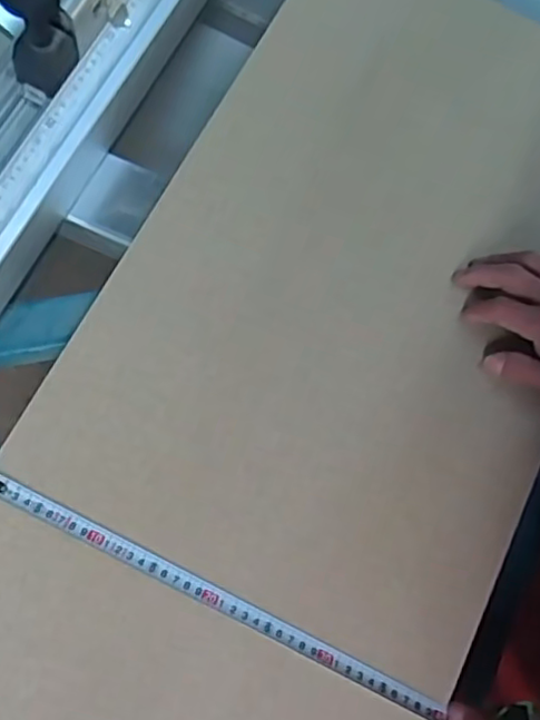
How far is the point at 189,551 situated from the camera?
533 mm

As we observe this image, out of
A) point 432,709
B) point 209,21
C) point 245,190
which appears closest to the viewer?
point 432,709

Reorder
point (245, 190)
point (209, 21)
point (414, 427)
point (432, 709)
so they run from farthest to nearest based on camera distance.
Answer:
1. point (209, 21)
2. point (245, 190)
3. point (414, 427)
4. point (432, 709)

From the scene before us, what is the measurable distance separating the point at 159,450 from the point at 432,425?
22.7 cm

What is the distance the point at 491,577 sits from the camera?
54.9cm

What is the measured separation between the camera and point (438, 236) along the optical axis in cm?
67.2

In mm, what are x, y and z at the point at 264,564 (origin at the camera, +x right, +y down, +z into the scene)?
(-4, 161, 537)

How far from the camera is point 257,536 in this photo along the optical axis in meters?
0.543

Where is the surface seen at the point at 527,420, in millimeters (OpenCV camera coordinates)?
(222, 53, 604)

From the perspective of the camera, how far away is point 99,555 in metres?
0.520

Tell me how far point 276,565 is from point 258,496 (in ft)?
0.185

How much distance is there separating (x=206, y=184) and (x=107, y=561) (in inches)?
13.27

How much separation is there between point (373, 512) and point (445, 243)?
267mm

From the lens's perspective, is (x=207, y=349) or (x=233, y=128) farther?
(x=233, y=128)

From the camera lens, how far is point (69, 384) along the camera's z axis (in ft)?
1.840

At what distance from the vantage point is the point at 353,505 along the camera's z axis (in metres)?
0.560

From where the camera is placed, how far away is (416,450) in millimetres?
577

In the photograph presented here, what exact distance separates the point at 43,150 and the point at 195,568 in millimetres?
357

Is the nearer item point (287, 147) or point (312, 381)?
point (312, 381)

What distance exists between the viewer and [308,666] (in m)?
0.510

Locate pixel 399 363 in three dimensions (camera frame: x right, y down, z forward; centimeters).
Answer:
(11.1, 0.4, 60.6)

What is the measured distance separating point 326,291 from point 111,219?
0.667 feet

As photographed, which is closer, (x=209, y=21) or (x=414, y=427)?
(x=414, y=427)
